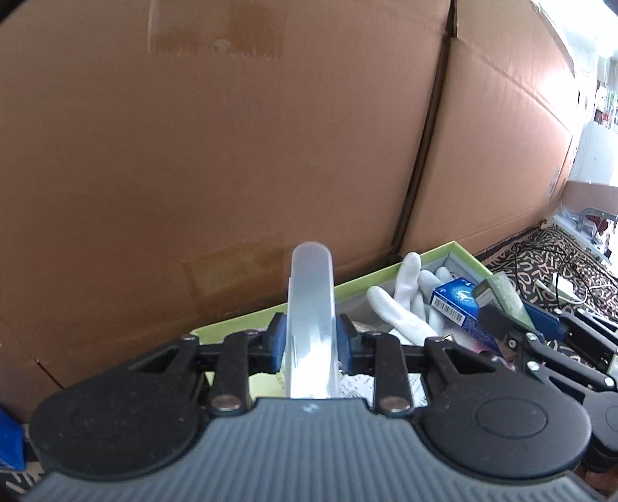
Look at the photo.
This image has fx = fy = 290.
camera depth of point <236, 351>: 3.4 in.
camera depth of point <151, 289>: 6.1 in.
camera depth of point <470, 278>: 11.0 in.
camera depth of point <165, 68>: 3.8 in.
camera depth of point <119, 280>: 5.5 in.
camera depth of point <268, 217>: 6.9 in.
